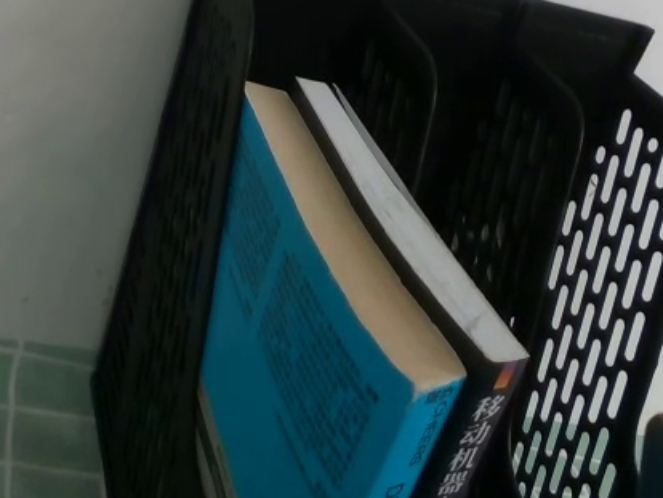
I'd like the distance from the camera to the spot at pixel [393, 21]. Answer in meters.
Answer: about 0.433 m
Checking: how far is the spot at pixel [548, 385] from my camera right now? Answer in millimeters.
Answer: about 540 mm
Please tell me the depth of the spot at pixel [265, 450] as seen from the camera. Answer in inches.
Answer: about 12.8 in
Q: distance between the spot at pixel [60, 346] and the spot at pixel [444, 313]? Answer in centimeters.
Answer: about 35.8 cm
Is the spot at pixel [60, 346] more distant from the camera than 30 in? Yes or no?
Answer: no
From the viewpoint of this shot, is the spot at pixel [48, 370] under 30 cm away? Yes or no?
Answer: no
